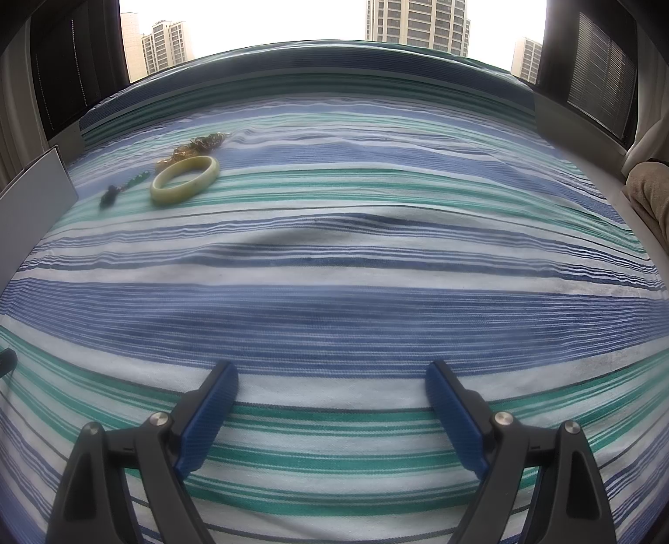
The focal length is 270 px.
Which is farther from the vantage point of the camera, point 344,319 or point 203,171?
point 203,171

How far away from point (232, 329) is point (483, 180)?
0.284 meters

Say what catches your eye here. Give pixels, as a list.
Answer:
- gold chains (199, 145)
- bangle (185, 180)
- beige cushion (661, 204)

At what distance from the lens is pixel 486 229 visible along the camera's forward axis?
0.196 m

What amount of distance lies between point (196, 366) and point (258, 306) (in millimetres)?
48

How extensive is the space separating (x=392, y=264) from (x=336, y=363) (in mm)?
74

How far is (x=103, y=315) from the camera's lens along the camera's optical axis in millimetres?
131

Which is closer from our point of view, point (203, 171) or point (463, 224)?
point (463, 224)

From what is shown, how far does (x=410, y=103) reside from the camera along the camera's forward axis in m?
0.464

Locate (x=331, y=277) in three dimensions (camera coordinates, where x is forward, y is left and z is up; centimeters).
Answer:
(15.9, 0.2, -0.3)

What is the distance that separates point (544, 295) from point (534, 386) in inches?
2.97

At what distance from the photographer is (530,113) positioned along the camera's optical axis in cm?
46.8

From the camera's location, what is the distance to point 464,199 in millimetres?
224

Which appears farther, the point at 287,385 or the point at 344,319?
the point at 344,319

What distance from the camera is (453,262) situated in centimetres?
17.0

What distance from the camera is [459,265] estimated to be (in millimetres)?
168

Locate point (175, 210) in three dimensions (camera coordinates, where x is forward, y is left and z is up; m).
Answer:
(0.210, 0.144, 0.058)

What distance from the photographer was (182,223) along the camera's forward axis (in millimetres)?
195
